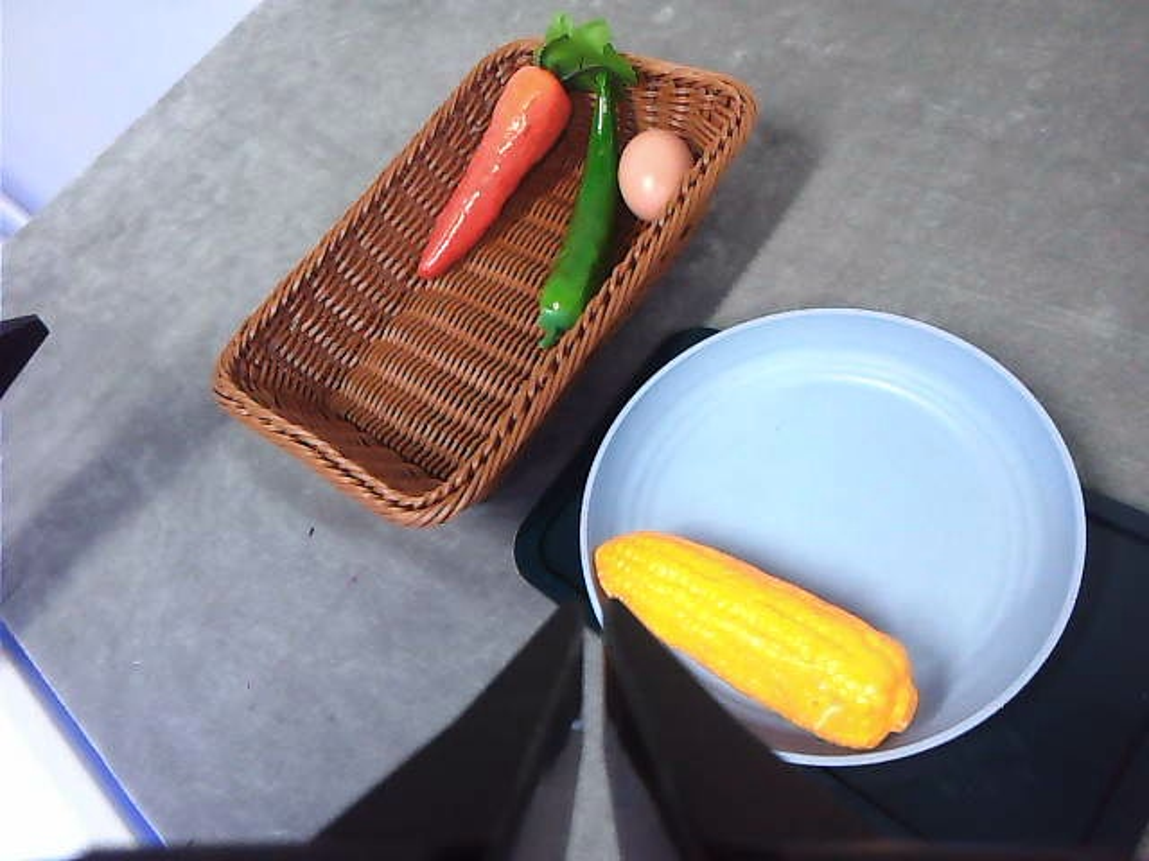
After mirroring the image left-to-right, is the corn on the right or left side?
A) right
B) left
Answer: B
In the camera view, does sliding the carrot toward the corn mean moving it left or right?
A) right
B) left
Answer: A
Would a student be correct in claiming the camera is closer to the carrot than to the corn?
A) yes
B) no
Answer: B
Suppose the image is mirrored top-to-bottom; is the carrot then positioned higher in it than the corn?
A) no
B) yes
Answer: A
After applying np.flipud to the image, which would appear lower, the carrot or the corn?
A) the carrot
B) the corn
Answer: A
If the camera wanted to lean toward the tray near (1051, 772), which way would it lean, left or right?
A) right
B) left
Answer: A
